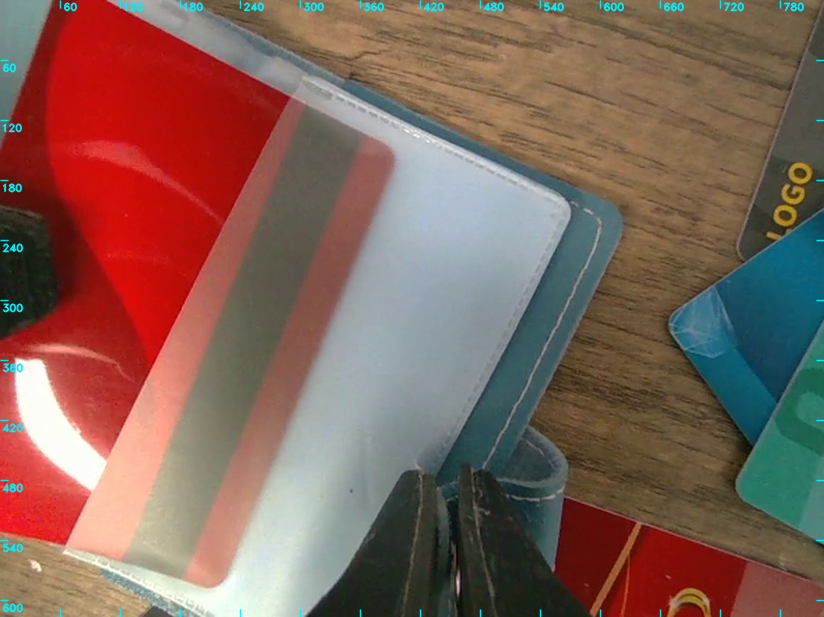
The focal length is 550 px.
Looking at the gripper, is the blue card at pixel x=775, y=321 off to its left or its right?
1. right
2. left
1
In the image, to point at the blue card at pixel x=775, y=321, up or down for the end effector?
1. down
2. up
2
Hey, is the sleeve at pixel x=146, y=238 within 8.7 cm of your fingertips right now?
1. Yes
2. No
1
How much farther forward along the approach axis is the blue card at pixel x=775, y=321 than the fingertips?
1.7 cm
